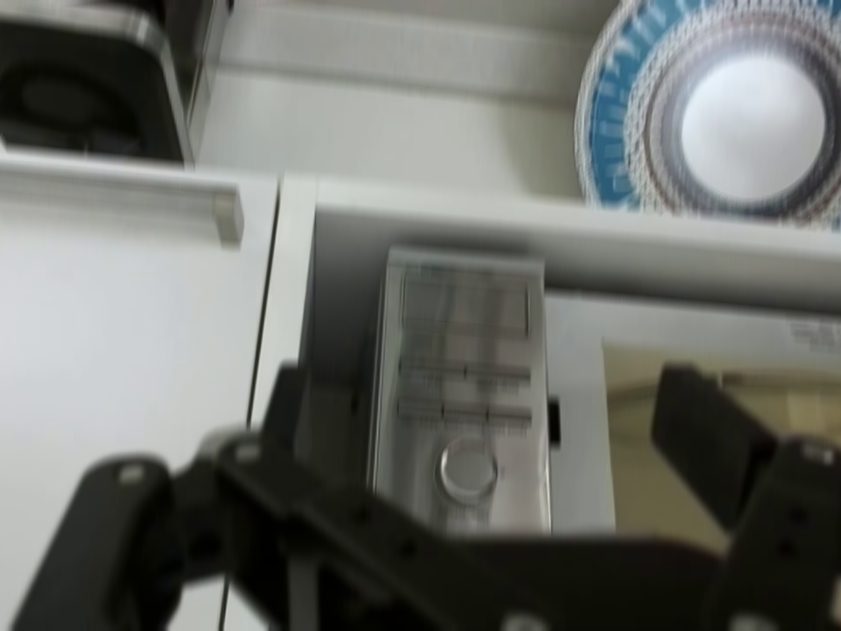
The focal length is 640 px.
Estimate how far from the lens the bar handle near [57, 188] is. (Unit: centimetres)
The bar handle near [57, 188] sits about 31cm away.
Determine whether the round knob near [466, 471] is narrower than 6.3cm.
Yes.
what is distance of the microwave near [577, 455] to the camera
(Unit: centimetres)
The microwave near [577, 455] sits about 35cm away.
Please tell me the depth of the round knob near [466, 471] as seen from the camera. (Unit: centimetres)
Maybe 30cm.
